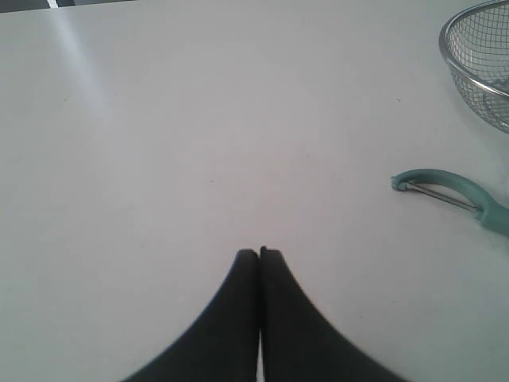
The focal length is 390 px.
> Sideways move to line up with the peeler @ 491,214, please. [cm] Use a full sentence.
Measured sideways from the fingers, the position of the peeler @ 491,214 is 16.7 centimetres right.
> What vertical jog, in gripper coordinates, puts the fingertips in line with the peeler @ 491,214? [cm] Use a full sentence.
The up/down move of the end effector in its own frame that lines it up with the peeler @ 491,214 is 5.4 centimetres down.
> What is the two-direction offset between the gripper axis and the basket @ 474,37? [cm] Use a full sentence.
Aligning the claw with the basket @ 474,37 in the tool frame takes 21.8 centimetres right and 6.0 centimetres up.
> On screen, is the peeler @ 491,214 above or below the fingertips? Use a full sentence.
In the frame, the peeler @ 491,214 is above the fingertips.
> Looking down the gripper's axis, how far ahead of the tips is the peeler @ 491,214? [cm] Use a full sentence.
Measured along the approach axis, the fingertips are short of the peeler @ 491,214 by 15.2 centimetres.
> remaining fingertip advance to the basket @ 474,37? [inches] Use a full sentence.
Along where the gripper points, the separation between its tips and the basket @ 474,37 is 12.4 inches.
